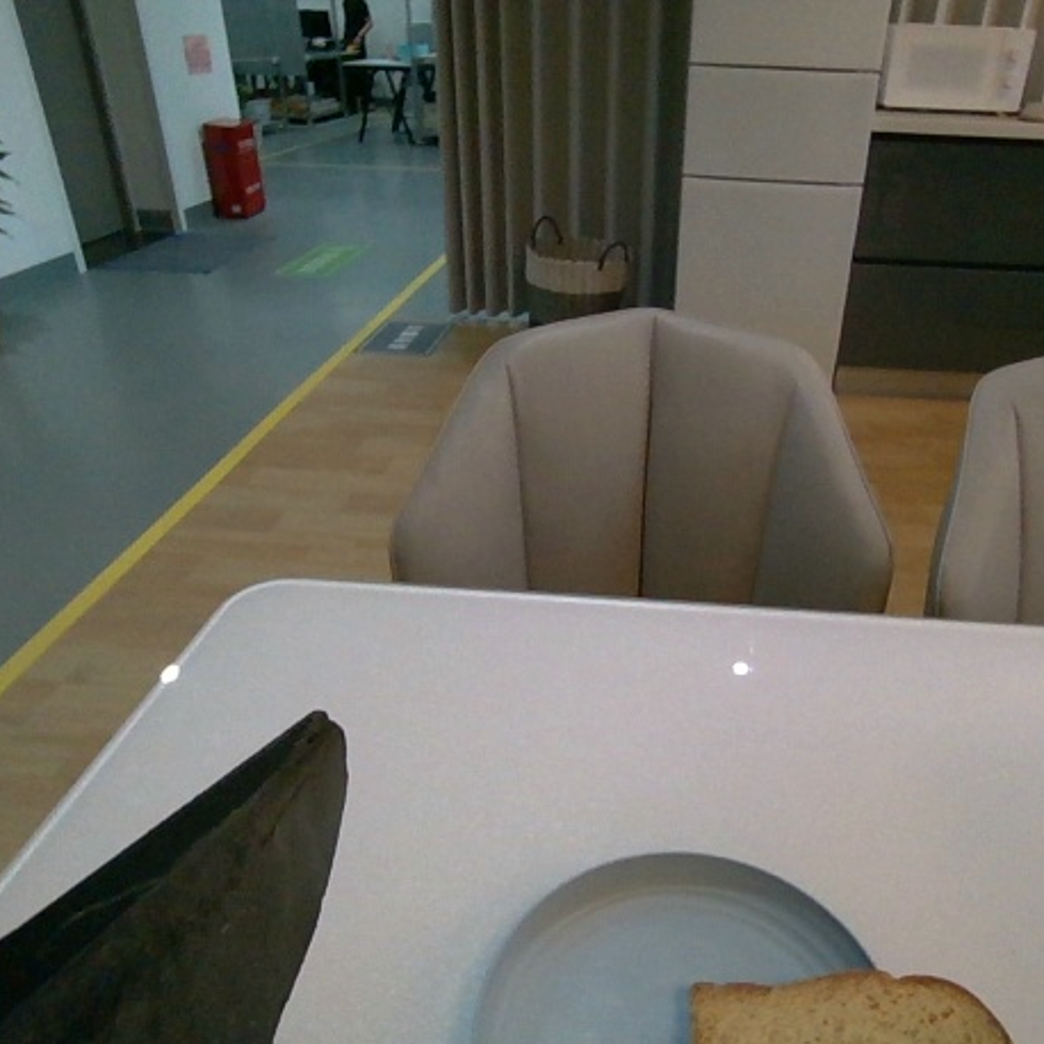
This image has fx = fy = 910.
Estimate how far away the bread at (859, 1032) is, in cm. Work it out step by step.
Real size ≈ 13.5 cm
Endpoints: (691, 1032), (1004, 1032)
Size in the image = 1004 − 691 = 313 px
Depth = focal length × real size / size in the image = 910 × 13.5 / 313 = 39.2 cm
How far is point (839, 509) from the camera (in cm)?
85.6
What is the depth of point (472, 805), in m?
0.569
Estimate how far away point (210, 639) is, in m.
0.726
